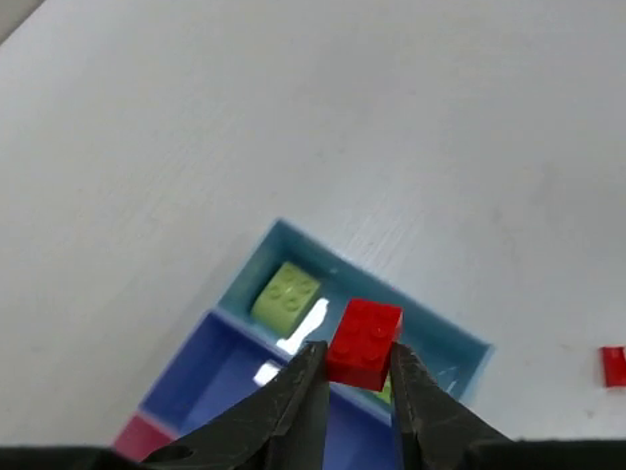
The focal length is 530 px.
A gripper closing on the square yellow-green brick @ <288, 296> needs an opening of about 1.4 inches.
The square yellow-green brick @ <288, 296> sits 15.0 inches from the camera.
